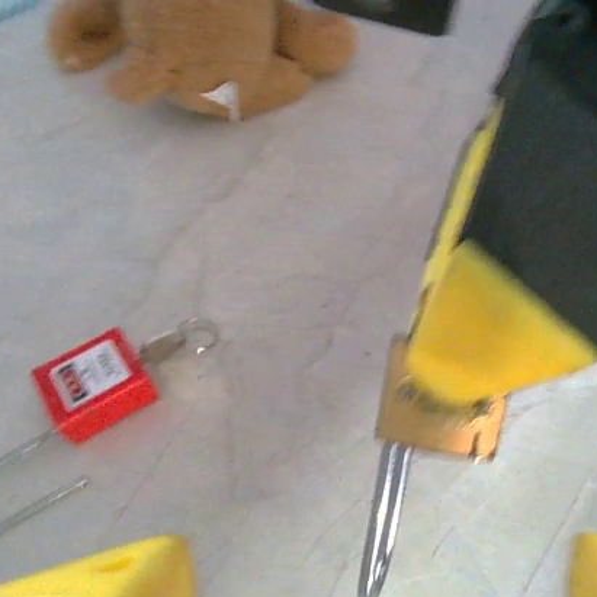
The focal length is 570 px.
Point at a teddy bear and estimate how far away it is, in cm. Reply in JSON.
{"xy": [227, 58], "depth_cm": 37.3}
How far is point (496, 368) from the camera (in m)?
0.115
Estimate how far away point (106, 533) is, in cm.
24.5
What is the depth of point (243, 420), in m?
0.277
